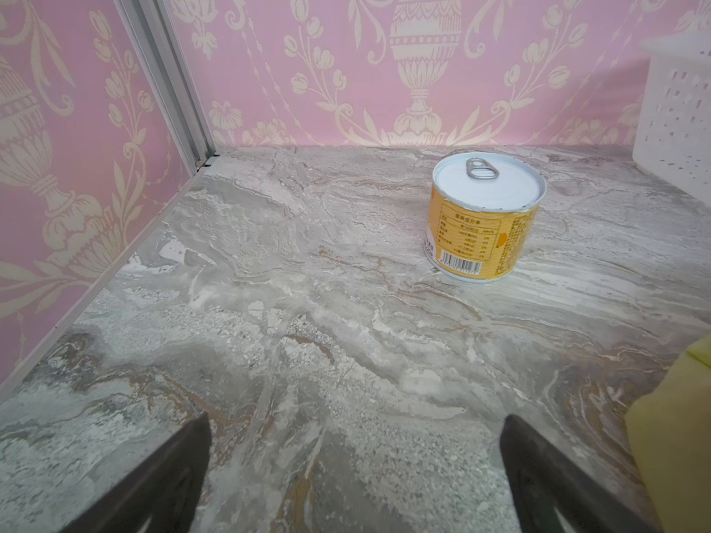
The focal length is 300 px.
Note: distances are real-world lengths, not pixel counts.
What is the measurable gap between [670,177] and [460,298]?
0.267 metres

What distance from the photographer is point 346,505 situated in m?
0.140

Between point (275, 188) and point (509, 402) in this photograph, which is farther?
point (275, 188)

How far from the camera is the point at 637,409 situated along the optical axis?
149 mm

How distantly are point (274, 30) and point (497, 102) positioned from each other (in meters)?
0.290

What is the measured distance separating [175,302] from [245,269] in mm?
55

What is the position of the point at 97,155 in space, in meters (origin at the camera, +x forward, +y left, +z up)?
(0.311, 0.271, 0.109)

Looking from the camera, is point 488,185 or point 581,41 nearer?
point 488,185

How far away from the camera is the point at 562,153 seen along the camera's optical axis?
1.181 feet

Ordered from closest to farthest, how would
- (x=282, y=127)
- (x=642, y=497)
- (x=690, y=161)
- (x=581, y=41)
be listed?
(x=642, y=497), (x=690, y=161), (x=581, y=41), (x=282, y=127)

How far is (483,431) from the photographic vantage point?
158mm

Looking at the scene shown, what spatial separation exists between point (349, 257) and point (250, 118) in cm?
30.2

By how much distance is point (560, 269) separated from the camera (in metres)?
0.232

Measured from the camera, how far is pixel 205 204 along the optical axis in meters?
0.319

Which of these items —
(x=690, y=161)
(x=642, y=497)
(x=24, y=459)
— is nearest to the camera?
(x=642, y=497)

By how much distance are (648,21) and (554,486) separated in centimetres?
47.2

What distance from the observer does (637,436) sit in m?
0.145

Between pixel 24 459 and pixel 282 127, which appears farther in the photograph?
pixel 282 127

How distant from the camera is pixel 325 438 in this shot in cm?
15.9

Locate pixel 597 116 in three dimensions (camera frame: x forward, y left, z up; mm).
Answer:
(384, -312, 182)

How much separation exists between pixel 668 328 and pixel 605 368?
0.061 metres

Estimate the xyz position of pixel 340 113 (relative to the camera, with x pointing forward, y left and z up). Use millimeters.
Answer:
(413, 21, 199)

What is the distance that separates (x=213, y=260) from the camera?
0.257 m
